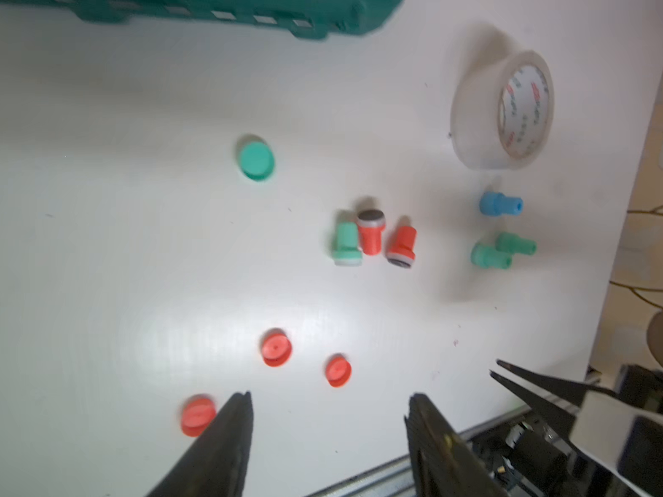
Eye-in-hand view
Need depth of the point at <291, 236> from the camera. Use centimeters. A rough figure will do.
24
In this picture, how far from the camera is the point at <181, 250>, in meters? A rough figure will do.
0.20
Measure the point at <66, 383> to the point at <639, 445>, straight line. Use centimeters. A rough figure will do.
34
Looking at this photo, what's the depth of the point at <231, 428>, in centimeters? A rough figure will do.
8
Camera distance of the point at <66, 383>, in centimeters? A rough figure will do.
18
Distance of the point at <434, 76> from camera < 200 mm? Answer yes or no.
No.
